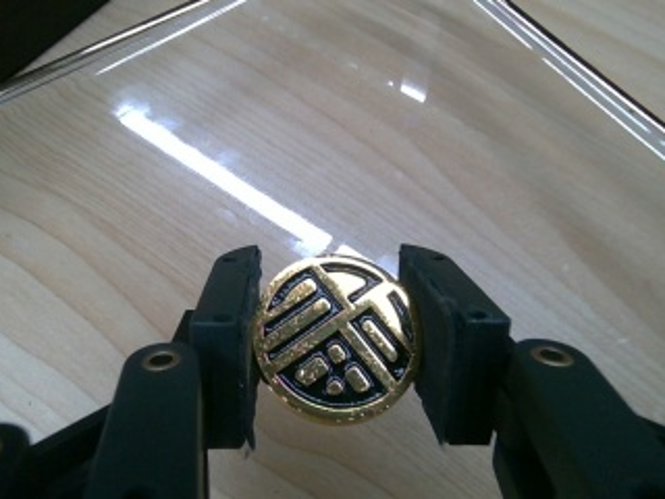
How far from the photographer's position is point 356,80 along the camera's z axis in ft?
0.605

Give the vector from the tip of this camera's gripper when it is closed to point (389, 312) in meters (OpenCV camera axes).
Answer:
(0.012, 0.006, -0.023)

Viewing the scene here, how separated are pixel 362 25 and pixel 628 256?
0.137 m

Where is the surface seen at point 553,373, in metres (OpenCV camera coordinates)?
(0.031, 0.018, 0.067)

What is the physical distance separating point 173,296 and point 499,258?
0.366 ft

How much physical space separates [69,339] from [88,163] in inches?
2.53

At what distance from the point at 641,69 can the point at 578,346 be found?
0.128 meters

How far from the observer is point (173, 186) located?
157 millimetres

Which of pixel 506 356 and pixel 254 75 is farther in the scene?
pixel 254 75

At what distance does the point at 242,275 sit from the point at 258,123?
0.100 m

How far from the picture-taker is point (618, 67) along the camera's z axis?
0.201 meters

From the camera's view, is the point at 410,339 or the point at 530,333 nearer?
the point at 410,339

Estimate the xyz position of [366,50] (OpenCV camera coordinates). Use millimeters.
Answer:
(14, -83, 190)

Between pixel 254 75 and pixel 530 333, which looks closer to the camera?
pixel 530 333

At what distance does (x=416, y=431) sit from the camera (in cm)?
13.8

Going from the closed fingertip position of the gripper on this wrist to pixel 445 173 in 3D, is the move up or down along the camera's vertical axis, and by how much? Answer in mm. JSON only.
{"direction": "up", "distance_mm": 35}

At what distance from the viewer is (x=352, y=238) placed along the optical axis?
15.8cm

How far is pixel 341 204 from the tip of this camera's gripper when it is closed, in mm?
55

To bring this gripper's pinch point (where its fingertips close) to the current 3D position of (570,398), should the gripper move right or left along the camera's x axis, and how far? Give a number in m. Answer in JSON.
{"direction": "right", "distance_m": 0.032}

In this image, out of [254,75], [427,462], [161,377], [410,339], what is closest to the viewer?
[161,377]

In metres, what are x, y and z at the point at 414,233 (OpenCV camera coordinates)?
(0.028, -0.006, 0.162)

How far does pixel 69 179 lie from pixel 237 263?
99mm

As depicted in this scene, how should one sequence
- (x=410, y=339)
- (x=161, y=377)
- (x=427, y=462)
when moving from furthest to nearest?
(x=427, y=462), (x=410, y=339), (x=161, y=377)

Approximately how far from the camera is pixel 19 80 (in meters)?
0.166

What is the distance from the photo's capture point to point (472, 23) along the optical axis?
203 mm

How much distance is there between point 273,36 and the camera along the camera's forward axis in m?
0.188

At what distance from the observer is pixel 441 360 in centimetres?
8.0
